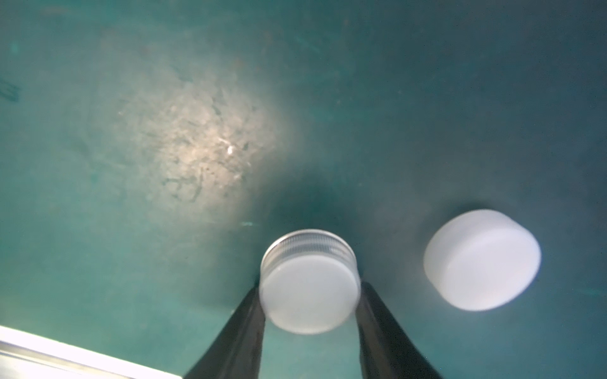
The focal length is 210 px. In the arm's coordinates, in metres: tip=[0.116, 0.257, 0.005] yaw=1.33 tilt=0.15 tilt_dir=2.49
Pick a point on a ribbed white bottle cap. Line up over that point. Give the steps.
Ribbed white bottle cap: pixel (309, 288)
Going straight down, the gripper lands at: (305, 298)
Error right in the picture: about 0.001 m
Error up in the picture: about 0.018 m
Picture right, in the arm's axes = (cos(yaw), sin(yaw)) = (cos(1.33), sin(1.33)) = (0.238, 0.971)
Picture up, in the arm's axes = (-sin(yaw), cos(yaw)) = (-0.971, 0.238)
Move = error right * picture right + error up * picture up = 0.001 * (0.238, 0.971) + 0.018 * (-0.971, 0.238) = (-0.017, 0.005) m
Goal = tip + move = (0.116, 0.257) + (-0.017, 0.005) = (0.099, 0.262) m
Distance to move = sqrt((-0.017)^2 + 0.005^2) = 0.018 m
Lined up to begin with (within 0.02 m)? 0.018 < 0.02, so yes
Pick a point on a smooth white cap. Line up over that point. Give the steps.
Smooth white cap: pixel (481, 259)
Going straight down, the gripper lands at: (305, 298)
Error right in the picture: about 0.063 m
Error up in the picture: about 0.029 m
Picture right, in the arm's axes = (cos(yaw), sin(yaw)) = (cos(1.33), sin(1.33)) = (0.238, 0.971)
Picture up, in the arm's axes = (-sin(yaw), cos(yaw)) = (-0.971, 0.238)
Move = error right * picture right + error up * picture up = 0.063 * (0.238, 0.971) + 0.029 * (-0.971, 0.238) = (-0.013, 0.068) m
Goal = tip + move = (0.116, 0.257) + (-0.013, 0.068) = (0.103, 0.325) m
Distance to move = sqrt((-0.013)^2 + 0.068^2) = 0.069 m
Lined up to begin with (within 0.02 m)? 0.069 >= 0.02, so no
